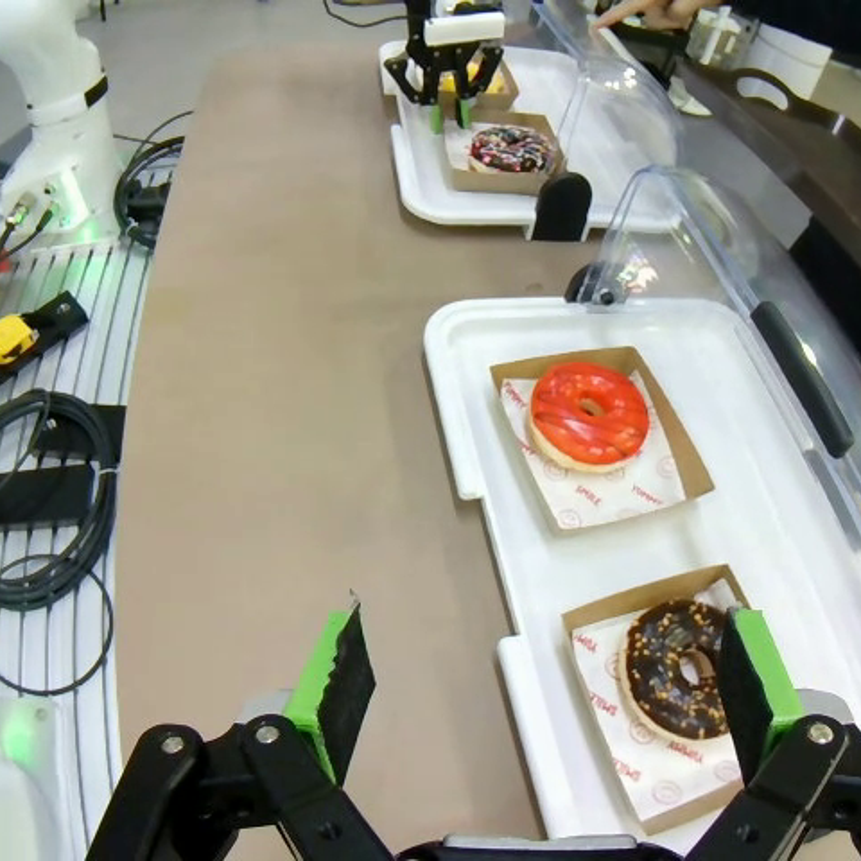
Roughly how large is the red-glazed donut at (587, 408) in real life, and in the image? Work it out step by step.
Real size ≈ 9.0 cm
Opposite edges: (530, 417), (648, 417)
Size in pixels = 648 − 530 = 118 px
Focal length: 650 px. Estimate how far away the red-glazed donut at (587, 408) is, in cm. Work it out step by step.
Distance = focal length × real size ÷ size in pixels = 650 × 9.0 ÷ 118 = 49.6 cm
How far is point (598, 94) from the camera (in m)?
0.54
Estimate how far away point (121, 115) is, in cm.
195.7
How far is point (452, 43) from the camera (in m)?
0.59
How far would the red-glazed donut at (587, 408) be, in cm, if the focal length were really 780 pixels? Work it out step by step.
Distance = focal length × real size ÷ size in pixels = 780 × 9.0 ÷ 118 = 59.5 cm
